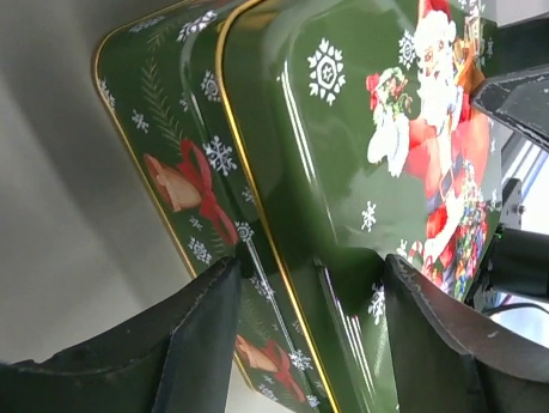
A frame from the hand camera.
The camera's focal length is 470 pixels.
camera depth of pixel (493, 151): 9.1 inches
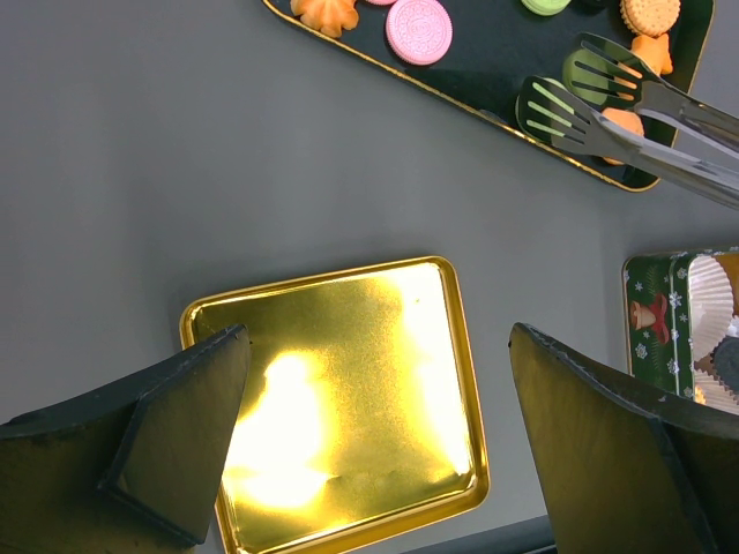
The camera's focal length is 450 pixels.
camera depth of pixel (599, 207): 13.4 inches
